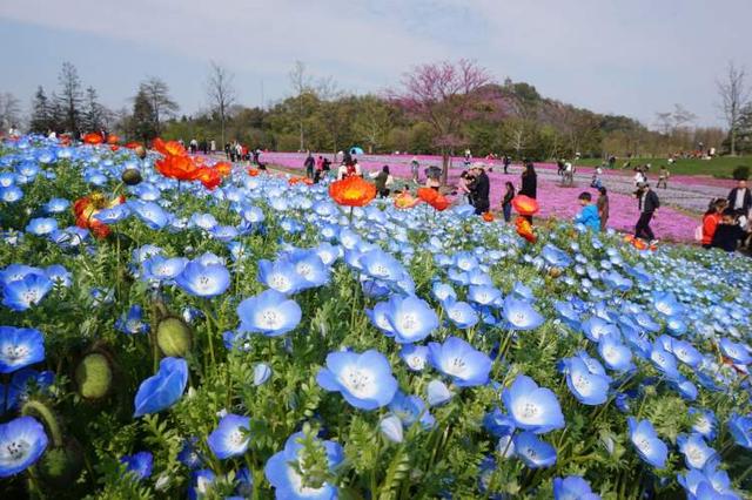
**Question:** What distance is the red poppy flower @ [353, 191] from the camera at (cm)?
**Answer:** 71.3 centimetres

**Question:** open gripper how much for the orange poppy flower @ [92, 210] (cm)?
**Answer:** 6.2 centimetres

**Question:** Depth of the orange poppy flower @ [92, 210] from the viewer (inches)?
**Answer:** 24.8 inches

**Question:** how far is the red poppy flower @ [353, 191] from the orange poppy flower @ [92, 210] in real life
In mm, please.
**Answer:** 320 millimetres

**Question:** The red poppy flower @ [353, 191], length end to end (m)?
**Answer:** 0.062 metres

